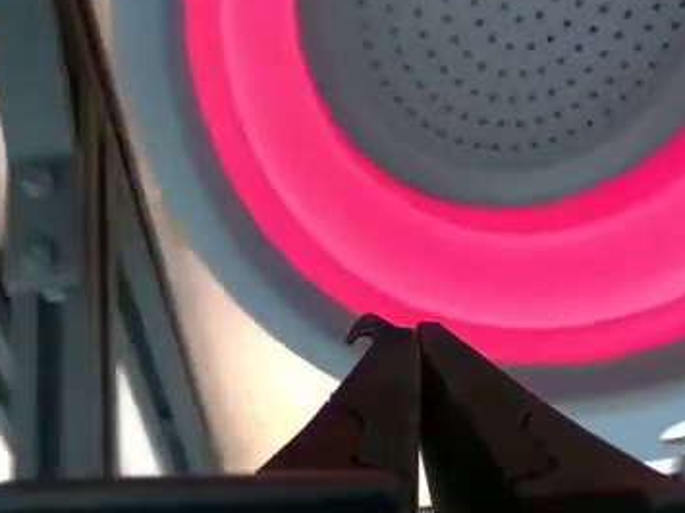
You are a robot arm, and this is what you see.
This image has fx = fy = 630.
How far away from the viewer does the red colander at pixel [541, 93] sit in mm? Digits only.
209

Camera distance of the spot at pixel [647, 35] in mm? Digits only.
200

depth of the spot at pixel [568, 53]
(in mm) Digits only.
202

please estimate depth for the spot at pixel [101, 31]
(in mm) Digits only.
193

At what distance from the camera does the spot at pixel [431, 132] appear in mm? Digits only.
214

what depth is the spot at pixel [402, 224] at
(in mm) Digits only.
211

